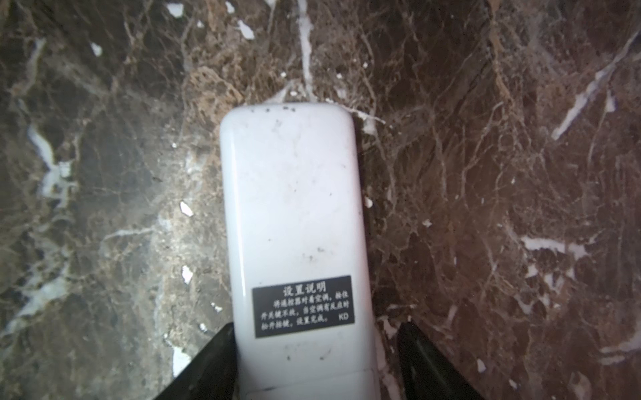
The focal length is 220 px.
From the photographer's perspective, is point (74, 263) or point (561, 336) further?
point (561, 336)

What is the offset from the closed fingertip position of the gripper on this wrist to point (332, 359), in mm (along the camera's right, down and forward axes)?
(7, 3, -10)

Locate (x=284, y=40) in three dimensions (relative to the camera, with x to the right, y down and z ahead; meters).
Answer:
(-0.015, -0.073, 0.104)

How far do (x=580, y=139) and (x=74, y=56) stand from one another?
0.811ft

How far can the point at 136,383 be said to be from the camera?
0.304 feet

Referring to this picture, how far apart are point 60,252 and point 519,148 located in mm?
217

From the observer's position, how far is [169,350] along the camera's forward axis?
0.311 feet

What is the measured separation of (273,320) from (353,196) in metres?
0.053

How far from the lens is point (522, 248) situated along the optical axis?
11.6 centimetres

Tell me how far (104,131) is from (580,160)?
0.766ft

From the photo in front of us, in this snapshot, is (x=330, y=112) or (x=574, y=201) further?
(x=574, y=201)

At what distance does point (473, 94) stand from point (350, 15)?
72 millimetres

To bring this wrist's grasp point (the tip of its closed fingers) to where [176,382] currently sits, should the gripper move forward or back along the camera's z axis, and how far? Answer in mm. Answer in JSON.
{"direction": "back", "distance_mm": 30}

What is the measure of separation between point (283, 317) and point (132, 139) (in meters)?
0.094

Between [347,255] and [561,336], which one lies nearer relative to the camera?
[347,255]

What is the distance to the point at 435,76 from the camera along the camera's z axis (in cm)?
11.3

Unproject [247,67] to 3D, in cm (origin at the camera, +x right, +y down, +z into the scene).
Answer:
(-3.2, -6.0, 10.2)

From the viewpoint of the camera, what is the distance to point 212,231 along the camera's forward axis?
0.098 m

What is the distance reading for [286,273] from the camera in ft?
0.274

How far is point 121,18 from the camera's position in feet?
0.316

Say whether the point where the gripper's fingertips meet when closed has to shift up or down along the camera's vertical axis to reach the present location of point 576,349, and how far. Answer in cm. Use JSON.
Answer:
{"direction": "down", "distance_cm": 1.9}

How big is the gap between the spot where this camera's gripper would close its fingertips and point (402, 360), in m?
0.035

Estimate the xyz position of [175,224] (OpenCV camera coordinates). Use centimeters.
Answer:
(-6.1, 0.7, 9.6)

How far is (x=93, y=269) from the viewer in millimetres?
92

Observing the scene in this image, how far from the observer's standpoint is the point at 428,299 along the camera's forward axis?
0.109 meters
